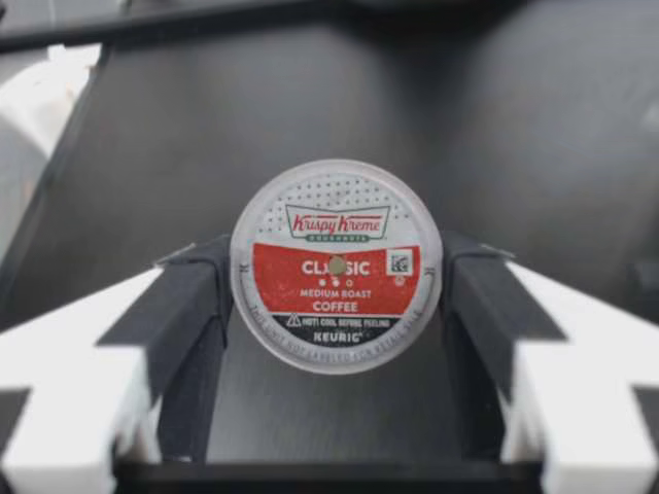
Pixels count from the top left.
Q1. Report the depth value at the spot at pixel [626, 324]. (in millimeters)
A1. Around 75 mm

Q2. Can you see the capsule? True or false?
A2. True

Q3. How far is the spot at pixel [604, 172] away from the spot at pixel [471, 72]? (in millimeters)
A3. Around 145 mm

